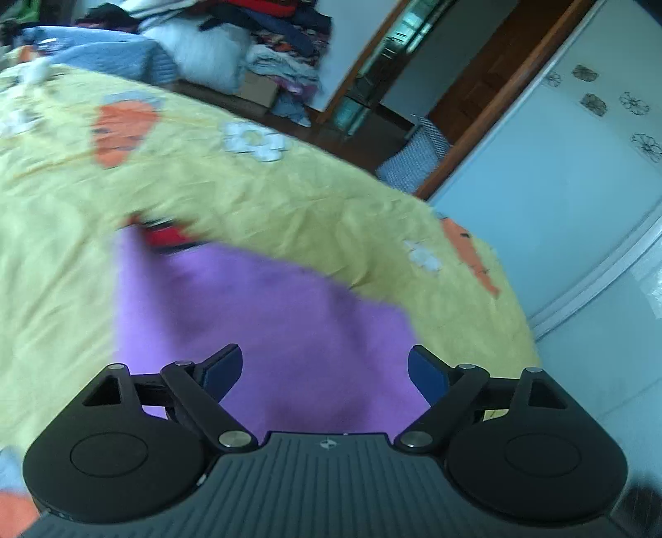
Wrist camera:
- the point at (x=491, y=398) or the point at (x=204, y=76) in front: point at (x=491, y=398)
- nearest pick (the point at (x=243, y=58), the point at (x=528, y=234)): point at (x=528, y=234)
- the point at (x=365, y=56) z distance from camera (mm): 1712
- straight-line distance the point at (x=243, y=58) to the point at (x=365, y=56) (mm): 903
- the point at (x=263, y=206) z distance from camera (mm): 319
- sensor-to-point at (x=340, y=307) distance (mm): 277
